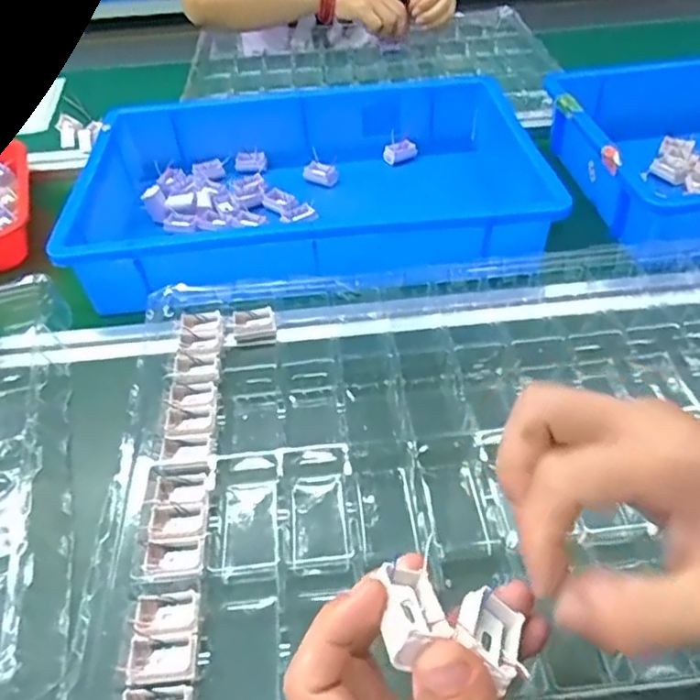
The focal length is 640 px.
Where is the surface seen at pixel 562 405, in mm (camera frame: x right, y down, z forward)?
(77, 20, 234)

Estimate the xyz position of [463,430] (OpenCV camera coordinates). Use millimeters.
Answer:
(86, 61, 484)

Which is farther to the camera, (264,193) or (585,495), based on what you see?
(264,193)

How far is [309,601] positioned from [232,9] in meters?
0.899

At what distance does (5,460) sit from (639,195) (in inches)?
20.81

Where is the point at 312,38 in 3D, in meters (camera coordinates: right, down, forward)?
(-0.062, -0.522, 1.072)

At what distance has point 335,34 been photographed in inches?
42.15

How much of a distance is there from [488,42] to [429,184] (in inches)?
14.65

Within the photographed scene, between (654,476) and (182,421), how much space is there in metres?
0.322

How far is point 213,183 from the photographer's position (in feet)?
2.365

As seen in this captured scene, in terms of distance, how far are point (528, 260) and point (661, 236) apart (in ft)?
0.374

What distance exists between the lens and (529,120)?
794mm

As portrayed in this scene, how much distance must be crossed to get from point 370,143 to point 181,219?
244mm

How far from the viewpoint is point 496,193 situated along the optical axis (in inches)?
28.70

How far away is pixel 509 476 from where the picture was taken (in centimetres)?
23.5

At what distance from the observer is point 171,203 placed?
0.671 metres

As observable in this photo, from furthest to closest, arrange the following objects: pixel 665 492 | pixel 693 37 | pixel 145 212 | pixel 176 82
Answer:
pixel 693 37 > pixel 176 82 > pixel 145 212 > pixel 665 492

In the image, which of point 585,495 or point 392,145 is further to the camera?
point 392,145

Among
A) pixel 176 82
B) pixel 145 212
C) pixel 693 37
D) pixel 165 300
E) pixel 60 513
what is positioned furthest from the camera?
pixel 693 37

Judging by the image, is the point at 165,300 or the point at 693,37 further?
the point at 693,37

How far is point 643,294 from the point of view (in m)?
0.544

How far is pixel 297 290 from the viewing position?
537 mm

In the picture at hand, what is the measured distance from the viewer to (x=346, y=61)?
0.969 m
